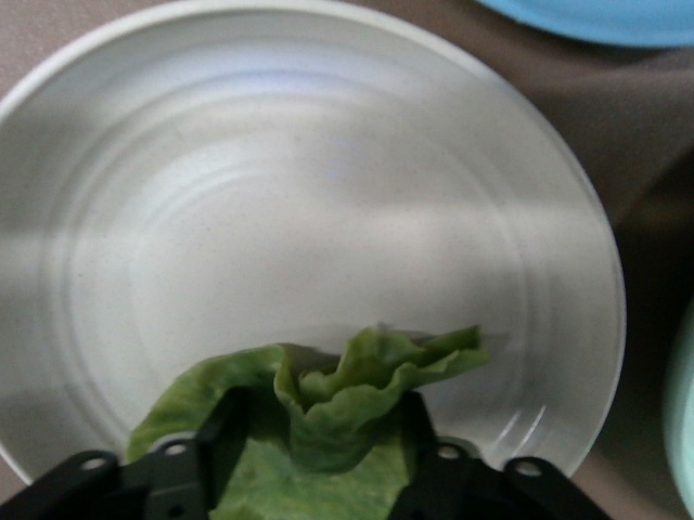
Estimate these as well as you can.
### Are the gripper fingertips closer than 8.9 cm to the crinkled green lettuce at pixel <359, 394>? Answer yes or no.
Yes

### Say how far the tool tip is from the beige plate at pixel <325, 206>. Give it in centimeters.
approx 8.8 cm

